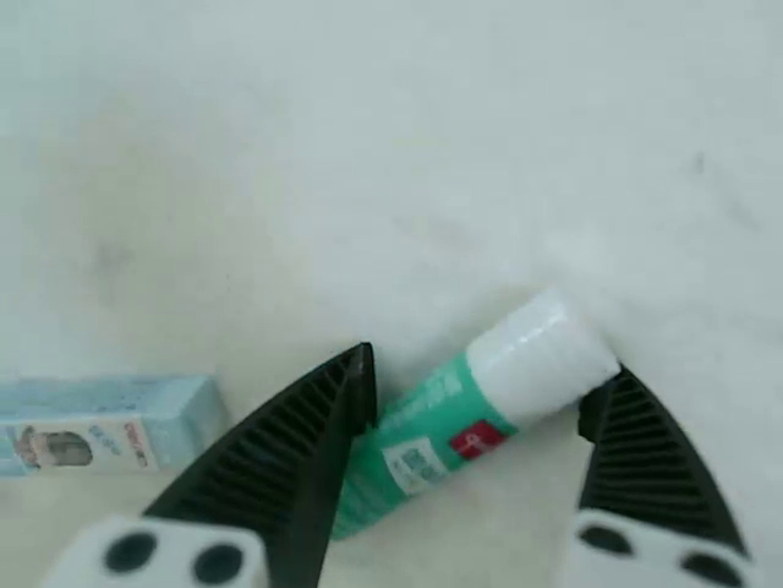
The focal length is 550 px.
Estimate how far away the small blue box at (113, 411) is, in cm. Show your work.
Real size ≈ 2.3 cm
Endpoints: (112, 377), (115, 472)
Size in the image = √((115 - 112)² + (472 - 377)²) = 95 px
Distance = focal length · real size / size in the image = 550 · 2.3 / 95 = 13.3 cm
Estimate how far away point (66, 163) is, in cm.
12.2
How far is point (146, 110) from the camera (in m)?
0.117
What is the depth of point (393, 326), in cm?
12.9
